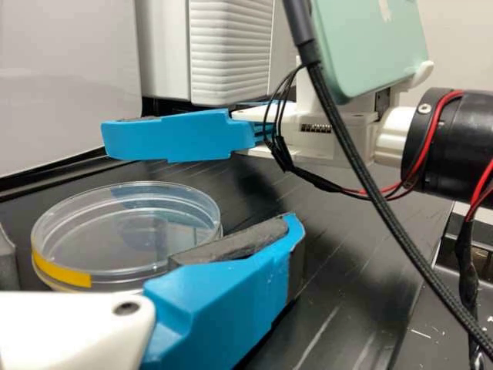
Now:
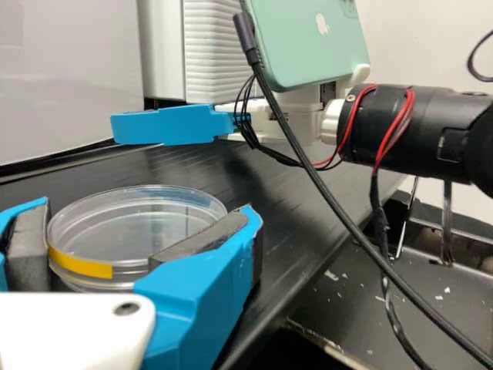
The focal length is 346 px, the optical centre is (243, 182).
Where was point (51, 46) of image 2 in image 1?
[26, 36]
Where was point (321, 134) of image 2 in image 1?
[375, 153]
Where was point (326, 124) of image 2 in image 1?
[385, 141]
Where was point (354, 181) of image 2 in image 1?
[401, 205]
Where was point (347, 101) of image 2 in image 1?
[419, 112]
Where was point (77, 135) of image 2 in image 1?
[61, 144]
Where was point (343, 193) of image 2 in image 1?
hidden
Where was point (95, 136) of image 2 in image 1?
[84, 144]
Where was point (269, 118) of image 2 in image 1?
[301, 130]
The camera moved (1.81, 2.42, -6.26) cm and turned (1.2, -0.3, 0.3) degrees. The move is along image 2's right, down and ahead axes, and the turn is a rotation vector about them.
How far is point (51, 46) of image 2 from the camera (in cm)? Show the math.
In image 1: (26, 36)
Lens distortion: small
With the camera's turn undone = (26, 36) rotated by (-1.2, 0.3, -0.3) degrees = (30, 46)
Disparity in x = 30 - 51 = -21 px
Pixels from centre = 30 - 243 = -213 px
Depth = (focal length * move right - pixels from centre * move ahead) / disparity = (346 * 1.81 - (-213) * (-6.26)) / (-21) = (626.26 - 1333.38) / (-21) = -707.12 / (-21) = 33.7 cm
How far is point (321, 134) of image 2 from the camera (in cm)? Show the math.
In image 1: (375, 153)
Lens distortion: small
With the camera's turn undone = (375, 153) rotated by (-1.2, 0.3, -0.3) degrees = (377, 160)
Disparity in x = 377 - 321 = 56 px
Pixels from centre = 377 - 243 = 134 px
Depth = (focal length * move right - pixels from centre * move ahead) / disparity = (346 * 1.81 - 134 * (-6.26)) / 56 = (626.26 - (-838.84)) / 56 = 1465.1 / 56 = 26.2 cm
